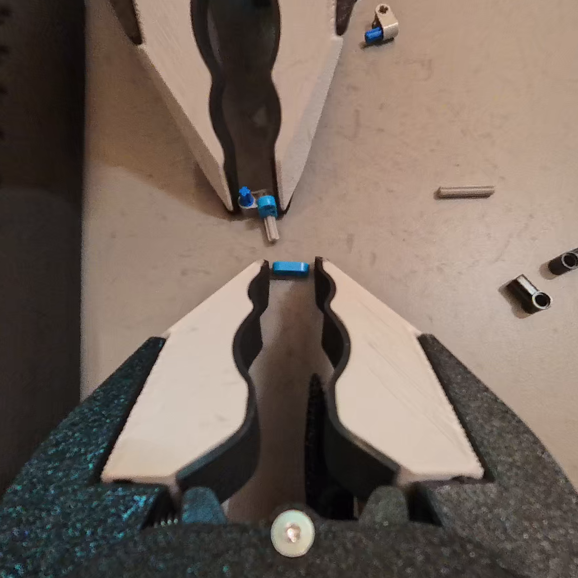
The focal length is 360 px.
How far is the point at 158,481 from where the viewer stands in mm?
62

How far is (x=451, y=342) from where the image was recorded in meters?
0.145

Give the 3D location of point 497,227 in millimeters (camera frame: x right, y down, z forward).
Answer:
(91, -27, 156)

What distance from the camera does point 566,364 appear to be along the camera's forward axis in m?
0.140

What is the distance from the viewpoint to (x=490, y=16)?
185 mm

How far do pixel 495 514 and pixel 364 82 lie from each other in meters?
0.184

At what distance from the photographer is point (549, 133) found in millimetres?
166

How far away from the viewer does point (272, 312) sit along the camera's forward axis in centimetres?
15.2

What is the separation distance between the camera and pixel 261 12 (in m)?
0.193

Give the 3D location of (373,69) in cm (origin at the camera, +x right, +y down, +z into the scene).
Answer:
(4.2, -10.7, 18.1)

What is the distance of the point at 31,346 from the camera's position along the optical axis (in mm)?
137

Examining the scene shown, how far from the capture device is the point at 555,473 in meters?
0.061

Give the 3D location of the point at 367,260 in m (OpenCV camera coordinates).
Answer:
(0.034, -0.012, 0.156)

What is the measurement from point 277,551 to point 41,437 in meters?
0.119
